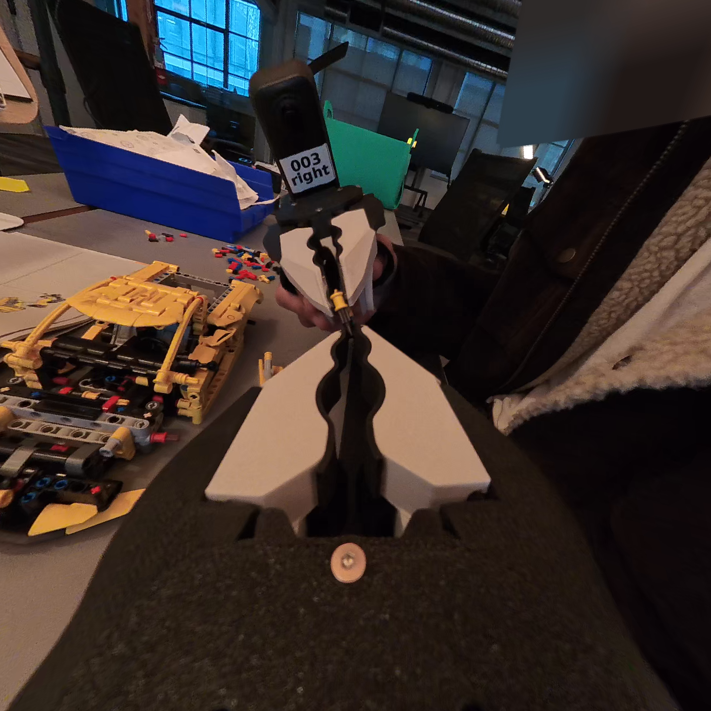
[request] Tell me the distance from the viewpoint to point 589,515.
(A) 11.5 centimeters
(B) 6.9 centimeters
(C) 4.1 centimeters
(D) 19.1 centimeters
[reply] (D)
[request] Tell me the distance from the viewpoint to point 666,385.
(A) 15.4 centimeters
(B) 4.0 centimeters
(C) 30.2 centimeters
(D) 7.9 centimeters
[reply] (A)
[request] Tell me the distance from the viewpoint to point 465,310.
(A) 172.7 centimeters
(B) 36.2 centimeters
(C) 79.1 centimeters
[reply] (B)
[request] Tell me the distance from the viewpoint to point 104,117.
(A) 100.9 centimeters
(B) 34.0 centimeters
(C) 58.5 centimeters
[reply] (A)
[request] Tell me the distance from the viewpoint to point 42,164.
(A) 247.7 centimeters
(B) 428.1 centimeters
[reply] (A)
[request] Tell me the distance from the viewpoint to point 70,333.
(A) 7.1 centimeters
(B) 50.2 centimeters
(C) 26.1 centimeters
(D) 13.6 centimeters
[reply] (C)
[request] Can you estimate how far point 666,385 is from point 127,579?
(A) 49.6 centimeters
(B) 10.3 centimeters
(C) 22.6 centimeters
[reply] (C)
